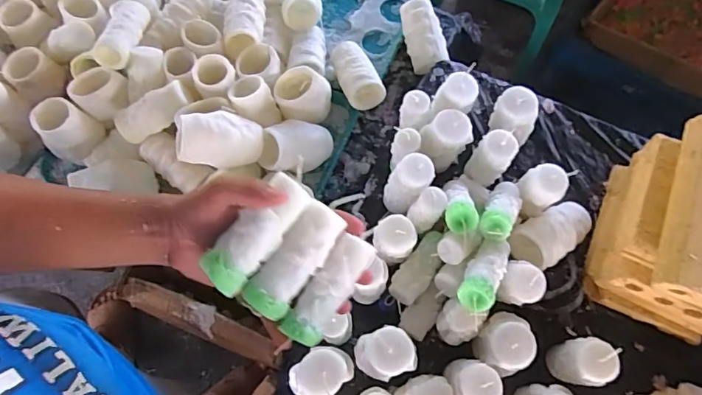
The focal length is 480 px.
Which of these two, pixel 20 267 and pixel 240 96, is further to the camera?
pixel 240 96

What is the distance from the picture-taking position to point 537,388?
593 mm

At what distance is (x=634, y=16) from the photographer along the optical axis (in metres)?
1.413

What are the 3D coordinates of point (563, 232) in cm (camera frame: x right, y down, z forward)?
(28.9, 4.8, 65.7)

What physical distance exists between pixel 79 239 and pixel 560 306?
556mm

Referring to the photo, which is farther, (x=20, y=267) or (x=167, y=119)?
(x=167, y=119)

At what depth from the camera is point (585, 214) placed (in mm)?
676

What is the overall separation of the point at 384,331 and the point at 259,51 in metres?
0.462

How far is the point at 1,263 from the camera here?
1.292 feet

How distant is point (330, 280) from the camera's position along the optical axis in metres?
0.418

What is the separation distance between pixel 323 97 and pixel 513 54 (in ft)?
3.877

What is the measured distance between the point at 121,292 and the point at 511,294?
0.960 metres

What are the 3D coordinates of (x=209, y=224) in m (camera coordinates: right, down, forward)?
(-0.118, 0.022, 0.402)

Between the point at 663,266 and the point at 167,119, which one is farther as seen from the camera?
the point at 167,119

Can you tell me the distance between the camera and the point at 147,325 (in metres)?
1.317

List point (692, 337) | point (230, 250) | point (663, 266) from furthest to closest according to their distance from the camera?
point (692, 337)
point (663, 266)
point (230, 250)

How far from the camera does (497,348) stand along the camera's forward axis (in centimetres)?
56.6

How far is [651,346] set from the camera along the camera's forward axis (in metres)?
0.654

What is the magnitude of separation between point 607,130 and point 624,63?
0.700m

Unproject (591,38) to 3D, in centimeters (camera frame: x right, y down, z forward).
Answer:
(66.5, -44.0, 133.5)

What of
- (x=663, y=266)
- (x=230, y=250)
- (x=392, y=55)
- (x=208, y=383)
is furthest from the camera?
(x=208, y=383)

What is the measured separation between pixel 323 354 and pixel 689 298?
0.394m

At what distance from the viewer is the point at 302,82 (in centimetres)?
70.9
